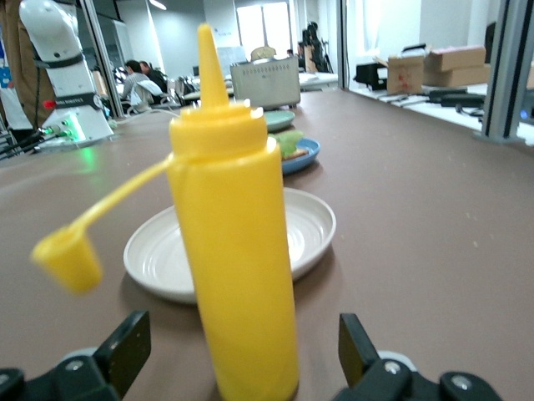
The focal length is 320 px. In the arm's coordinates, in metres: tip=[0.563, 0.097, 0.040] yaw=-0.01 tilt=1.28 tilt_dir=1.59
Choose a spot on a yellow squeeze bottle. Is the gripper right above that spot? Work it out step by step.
Yellow squeeze bottle: at (234, 251)
Spot straight below the gripper: (247, 319)
Error right in the picture ≈ 0.004 m
Error up in the picture ≈ -0.017 m, after correcting for the viewing angle (in raw pixels, the point is above the landing spot)
Picture right, in the arm's axes = (cos(yaw), sin(yaw)) = (cos(-0.01), sin(-0.01)) = (1.000, -0.010)
Picture up, in the arm's axes = (-sin(yaw), cos(yaw)) = (0.010, 1.000)
Move = error right · picture right + error up · picture up = 0.004 · (1.000, -0.010) + (-0.017) · (0.010, 1.000) = (0.004, -0.017) m
Target = tip + move = (0.563, 0.097) + (0.004, -0.017) = (0.567, 0.080) m
Distance to move = √(0.004² + (-0.017)²) = 0.017 m
Lined up (within 0.02 m)? 0.017 < 0.02, so yes
